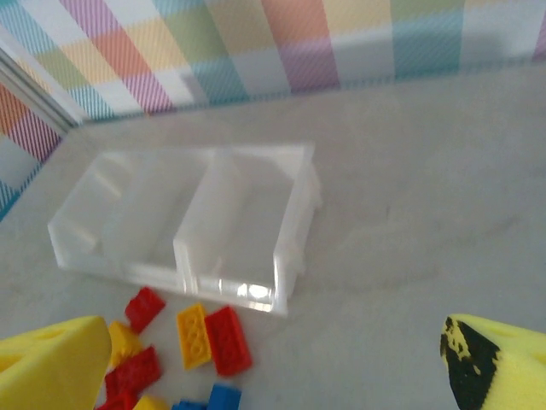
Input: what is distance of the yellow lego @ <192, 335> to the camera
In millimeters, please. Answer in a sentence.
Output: The z-distance from the camera to the yellow lego @ <192, 335> is 361 mm.
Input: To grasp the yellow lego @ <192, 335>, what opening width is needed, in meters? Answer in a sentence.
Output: Edge to edge, the yellow lego @ <192, 335> spans 0.031 m.
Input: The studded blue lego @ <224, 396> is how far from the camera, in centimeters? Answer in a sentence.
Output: The z-distance from the camera to the studded blue lego @ <224, 396> is 30.2 cm.
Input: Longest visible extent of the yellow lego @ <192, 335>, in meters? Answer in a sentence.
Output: End to end, the yellow lego @ <192, 335> spans about 0.064 m.
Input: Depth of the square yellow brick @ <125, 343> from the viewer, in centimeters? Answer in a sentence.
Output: The camera is separated from the square yellow brick @ <125, 343> by 37.2 cm.
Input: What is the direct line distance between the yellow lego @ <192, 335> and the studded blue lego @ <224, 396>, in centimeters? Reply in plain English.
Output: Straight-line distance, the yellow lego @ <192, 335> to the studded blue lego @ <224, 396>: 8.0 cm.
